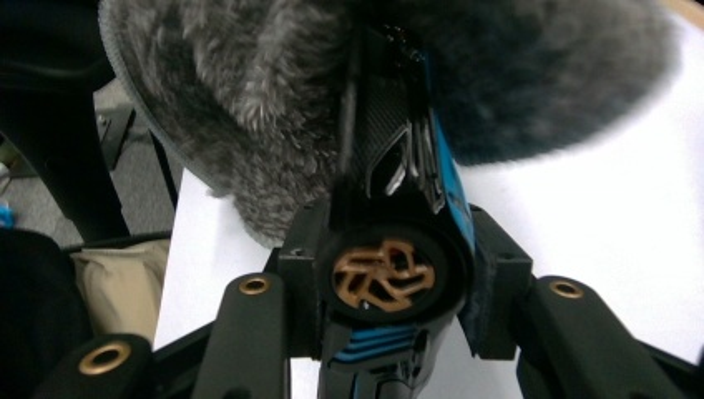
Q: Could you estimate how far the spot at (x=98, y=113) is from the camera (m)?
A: I'd estimate 1.281 m.
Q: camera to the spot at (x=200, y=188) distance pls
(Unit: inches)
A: Maybe 9.4 in.
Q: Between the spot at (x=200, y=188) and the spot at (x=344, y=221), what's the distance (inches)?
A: ~7.6 in
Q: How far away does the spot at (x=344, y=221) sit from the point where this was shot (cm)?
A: I'd say 7.3 cm.
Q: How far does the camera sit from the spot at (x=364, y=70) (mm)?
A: About 78 mm.
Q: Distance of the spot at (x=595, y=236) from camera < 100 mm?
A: No
